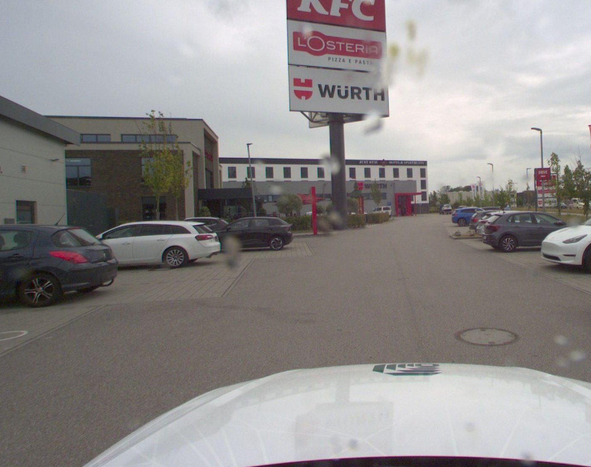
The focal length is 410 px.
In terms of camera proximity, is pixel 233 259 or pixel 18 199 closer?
pixel 233 259

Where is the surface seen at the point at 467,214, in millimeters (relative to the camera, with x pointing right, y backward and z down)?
(14369, -31465, -1456)

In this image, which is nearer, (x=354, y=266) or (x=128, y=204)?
(x=354, y=266)

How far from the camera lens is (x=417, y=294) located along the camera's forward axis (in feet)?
23.8

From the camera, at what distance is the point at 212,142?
44.1 meters

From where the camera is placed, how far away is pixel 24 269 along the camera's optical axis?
873 cm

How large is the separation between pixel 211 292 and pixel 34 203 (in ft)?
46.6

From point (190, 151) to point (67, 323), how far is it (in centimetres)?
2757

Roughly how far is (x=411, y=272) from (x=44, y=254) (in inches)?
292

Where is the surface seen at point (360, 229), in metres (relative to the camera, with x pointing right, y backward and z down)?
(5.42, -32.60, -0.26)

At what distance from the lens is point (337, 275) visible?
1047cm

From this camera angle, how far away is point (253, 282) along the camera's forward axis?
9.99m

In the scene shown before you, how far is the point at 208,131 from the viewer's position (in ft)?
129

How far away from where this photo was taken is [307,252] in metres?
17.3

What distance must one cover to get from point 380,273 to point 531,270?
377 centimetres

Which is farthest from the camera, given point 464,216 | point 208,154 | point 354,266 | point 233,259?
point 208,154

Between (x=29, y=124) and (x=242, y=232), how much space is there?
29.9 feet

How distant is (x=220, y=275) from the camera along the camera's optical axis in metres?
11.7

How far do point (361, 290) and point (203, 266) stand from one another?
280 inches

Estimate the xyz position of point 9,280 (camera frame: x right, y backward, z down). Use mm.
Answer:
(-4782, -8797, 768)

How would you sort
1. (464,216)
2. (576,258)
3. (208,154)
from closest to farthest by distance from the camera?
(576,258) → (464,216) → (208,154)

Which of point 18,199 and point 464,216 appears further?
point 464,216

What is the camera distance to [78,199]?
23824 millimetres
